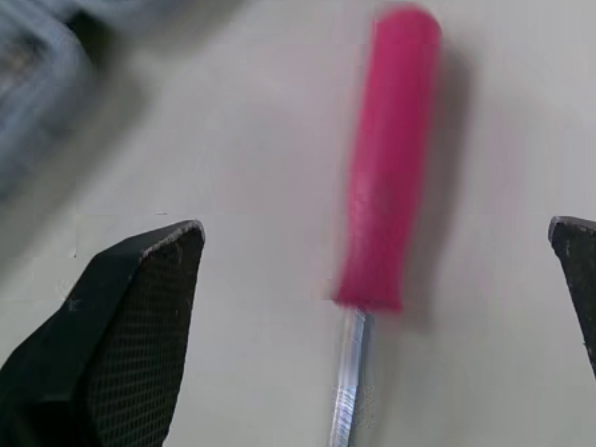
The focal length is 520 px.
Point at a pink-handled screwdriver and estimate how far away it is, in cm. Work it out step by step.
Position in the image: (390, 152)
Edges: (346, 256), (403, 264)
Span in the image = √((403 - 346)² + (264 - 256)²) = 58 px
Physical span ≈ 1.4 cm
Distance = focal length × physical span / span in the image = 520 × 1.4 / 58 = 12.6 cm
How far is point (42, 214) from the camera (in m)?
0.148
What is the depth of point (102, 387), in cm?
5.9
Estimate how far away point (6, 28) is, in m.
0.150
